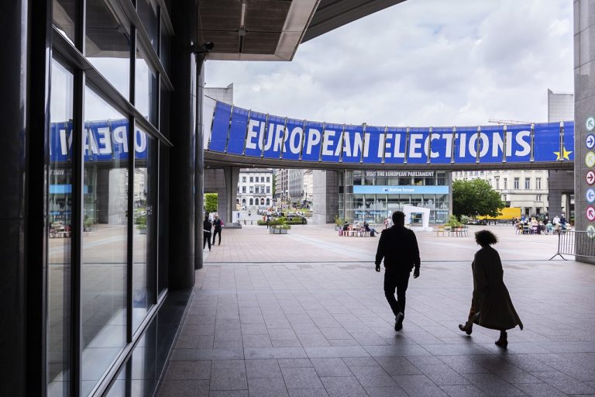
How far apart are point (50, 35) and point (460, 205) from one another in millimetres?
72999

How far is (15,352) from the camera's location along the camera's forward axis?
2283 mm

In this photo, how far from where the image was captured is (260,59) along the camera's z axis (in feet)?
57.6

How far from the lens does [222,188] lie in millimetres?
44656

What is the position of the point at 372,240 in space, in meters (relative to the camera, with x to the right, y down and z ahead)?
(4.42, 2.50, 28.78)

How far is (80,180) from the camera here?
12.4 feet

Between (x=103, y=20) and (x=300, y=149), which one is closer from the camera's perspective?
(x=103, y=20)

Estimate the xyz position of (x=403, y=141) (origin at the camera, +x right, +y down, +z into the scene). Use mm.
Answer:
(9351, -5035, 43031)

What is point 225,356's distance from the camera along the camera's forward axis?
5.64m

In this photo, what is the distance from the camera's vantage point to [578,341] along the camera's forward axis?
635 centimetres

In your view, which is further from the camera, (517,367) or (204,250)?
(204,250)

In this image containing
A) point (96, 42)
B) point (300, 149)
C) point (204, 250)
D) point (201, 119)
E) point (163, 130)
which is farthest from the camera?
point (300, 149)

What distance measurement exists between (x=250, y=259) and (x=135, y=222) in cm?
1025

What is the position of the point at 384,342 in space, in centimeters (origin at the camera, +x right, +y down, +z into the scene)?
(113, 186, 629)

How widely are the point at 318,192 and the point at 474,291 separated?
48.1 meters

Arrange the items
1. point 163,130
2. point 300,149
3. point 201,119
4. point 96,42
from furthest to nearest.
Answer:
point 300,149
point 201,119
point 163,130
point 96,42

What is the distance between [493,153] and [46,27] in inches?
1730

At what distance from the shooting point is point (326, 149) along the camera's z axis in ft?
136

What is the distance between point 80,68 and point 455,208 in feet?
240

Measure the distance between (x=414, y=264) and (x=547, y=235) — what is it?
1350 inches

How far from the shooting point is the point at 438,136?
4284 centimetres

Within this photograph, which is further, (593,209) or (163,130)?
(593,209)

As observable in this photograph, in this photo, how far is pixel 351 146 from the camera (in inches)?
1665
